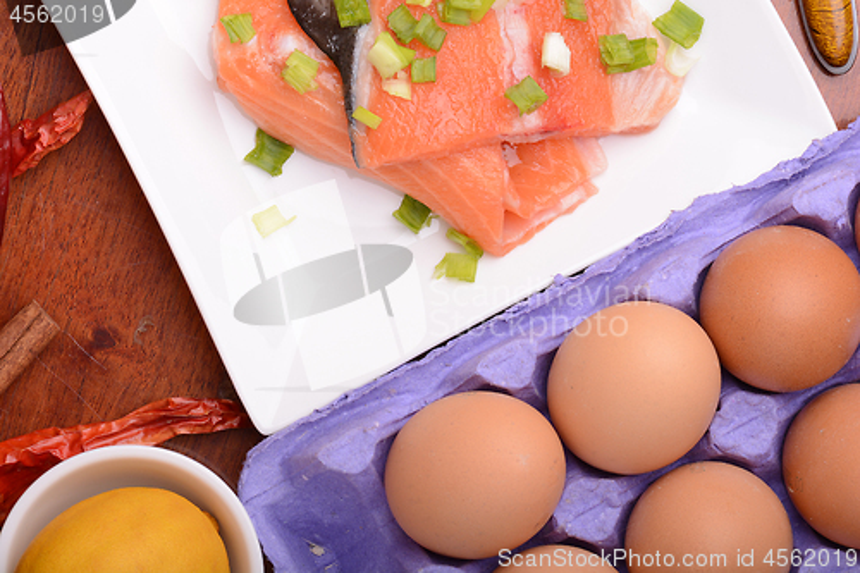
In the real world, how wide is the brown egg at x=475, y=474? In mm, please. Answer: Roughly 44 millimetres.
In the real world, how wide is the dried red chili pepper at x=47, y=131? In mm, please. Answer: Roughly 10 millimetres.
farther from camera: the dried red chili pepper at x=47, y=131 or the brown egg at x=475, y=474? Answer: the dried red chili pepper
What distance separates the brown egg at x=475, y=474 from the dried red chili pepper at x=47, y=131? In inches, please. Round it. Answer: ~6 inches
